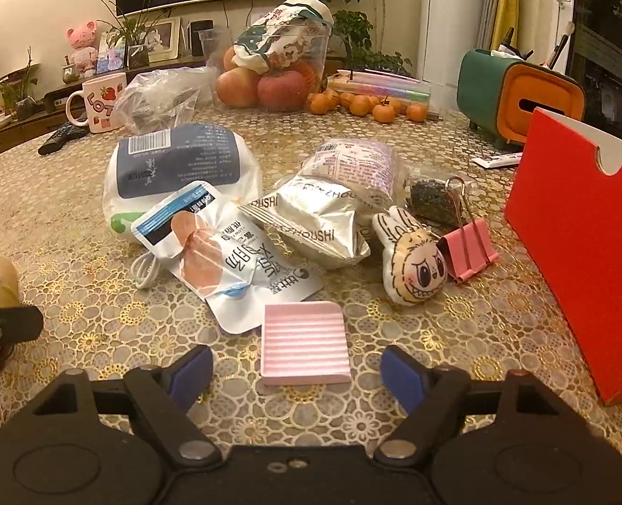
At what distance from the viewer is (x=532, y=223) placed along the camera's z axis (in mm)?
241

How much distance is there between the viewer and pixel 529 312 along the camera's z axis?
0.194 m

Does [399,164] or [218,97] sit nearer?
[399,164]

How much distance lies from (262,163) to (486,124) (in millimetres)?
350

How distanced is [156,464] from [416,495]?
44 millimetres

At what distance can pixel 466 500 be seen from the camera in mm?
39

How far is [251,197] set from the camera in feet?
0.797

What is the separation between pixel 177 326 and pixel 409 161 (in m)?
0.312

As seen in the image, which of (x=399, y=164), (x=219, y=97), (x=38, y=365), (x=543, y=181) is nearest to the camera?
(x=38, y=365)

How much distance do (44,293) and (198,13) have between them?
2013 mm

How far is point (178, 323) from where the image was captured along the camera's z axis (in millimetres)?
181

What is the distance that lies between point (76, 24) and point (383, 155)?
232.6 centimetres

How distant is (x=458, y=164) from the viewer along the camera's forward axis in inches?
15.26

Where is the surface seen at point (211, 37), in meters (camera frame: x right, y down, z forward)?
(-0.161, -0.360, 0.472)

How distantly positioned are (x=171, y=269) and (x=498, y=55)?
534 millimetres

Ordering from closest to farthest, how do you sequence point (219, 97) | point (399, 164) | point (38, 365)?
point (38, 365), point (399, 164), point (219, 97)

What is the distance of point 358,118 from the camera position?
20.36 inches

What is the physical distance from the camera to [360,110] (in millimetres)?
514

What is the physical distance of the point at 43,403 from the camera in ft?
0.194

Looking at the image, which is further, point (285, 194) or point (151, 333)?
point (285, 194)

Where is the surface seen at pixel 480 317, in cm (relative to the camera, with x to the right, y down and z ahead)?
(10.5, 3.9, 19.1)

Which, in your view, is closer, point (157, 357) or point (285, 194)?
point (157, 357)

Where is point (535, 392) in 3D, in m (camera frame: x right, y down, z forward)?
(0.061, 0.037, 0.072)
